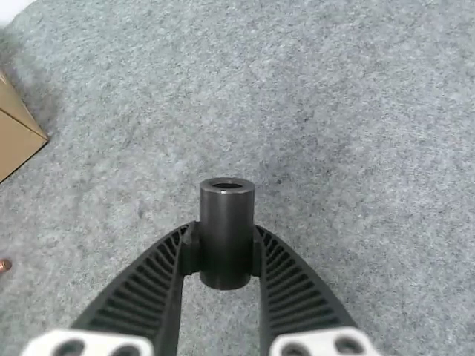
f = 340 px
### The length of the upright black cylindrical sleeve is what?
0.043 m

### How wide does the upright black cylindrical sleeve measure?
0.019 m

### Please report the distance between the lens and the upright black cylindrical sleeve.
0.119 m

